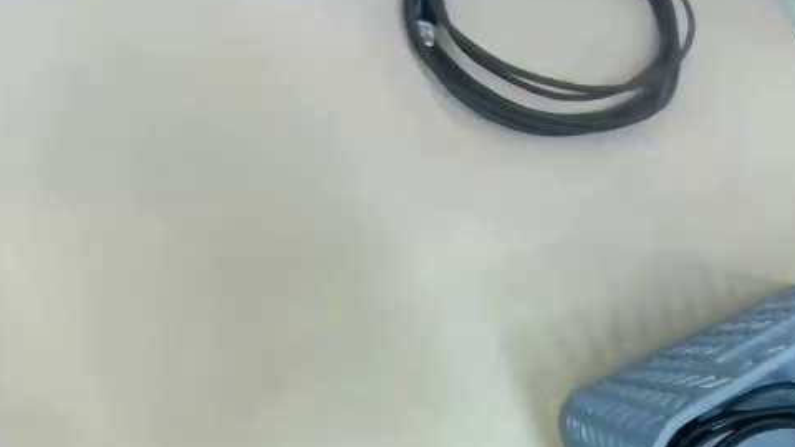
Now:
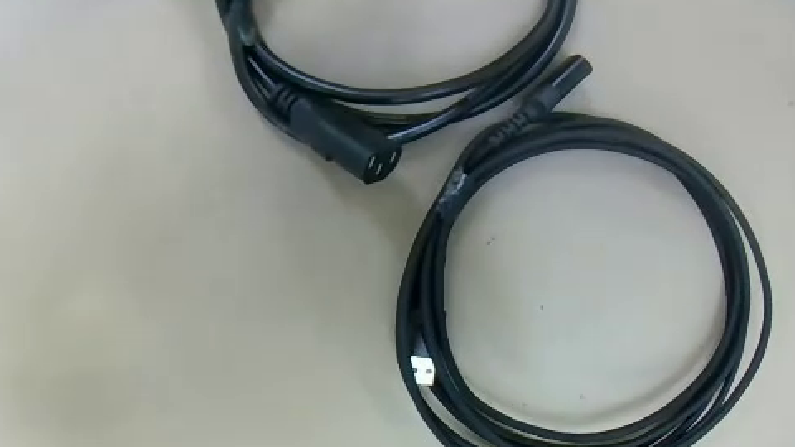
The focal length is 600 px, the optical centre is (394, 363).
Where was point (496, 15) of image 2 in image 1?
out of view
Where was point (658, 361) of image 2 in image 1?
[613, 62]
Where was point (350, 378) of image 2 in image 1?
[363, 47]
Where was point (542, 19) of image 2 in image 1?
out of view
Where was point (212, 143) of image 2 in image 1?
out of view
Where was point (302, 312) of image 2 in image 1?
[328, 0]
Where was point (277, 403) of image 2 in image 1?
[299, 65]
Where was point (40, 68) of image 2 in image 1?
out of view
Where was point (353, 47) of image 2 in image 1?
out of view
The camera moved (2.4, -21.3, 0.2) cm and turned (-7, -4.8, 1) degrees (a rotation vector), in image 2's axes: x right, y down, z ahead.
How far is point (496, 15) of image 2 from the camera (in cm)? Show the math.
Match in image 1: out of view, so can't triangulate
Depth by eye ≈ 23.4 cm
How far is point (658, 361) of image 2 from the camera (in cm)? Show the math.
Match in image 1: (613, 62)
Lens distortion: too large to triangulate
Depth by eye ≈ 26.6 cm
